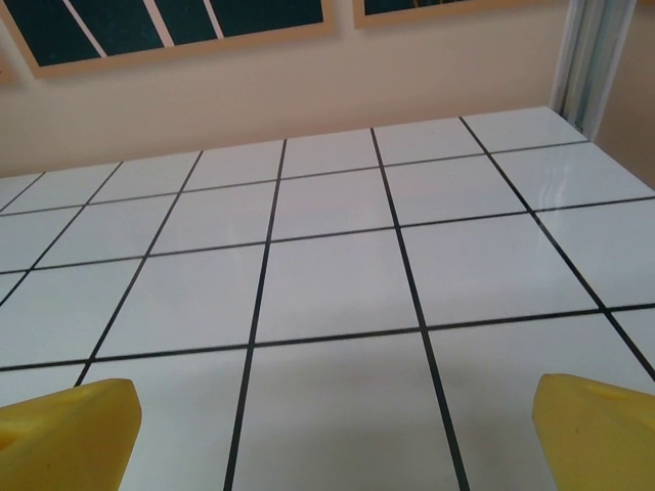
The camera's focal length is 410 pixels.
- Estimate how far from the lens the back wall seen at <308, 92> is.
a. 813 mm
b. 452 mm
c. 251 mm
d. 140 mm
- b.
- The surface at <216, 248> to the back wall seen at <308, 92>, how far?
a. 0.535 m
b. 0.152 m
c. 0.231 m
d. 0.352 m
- c.
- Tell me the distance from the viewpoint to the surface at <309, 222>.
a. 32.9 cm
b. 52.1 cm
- a.
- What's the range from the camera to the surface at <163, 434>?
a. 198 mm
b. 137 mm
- a.
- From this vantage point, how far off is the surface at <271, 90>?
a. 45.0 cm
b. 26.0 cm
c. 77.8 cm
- a.
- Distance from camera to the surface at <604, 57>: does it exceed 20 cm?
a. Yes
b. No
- a.
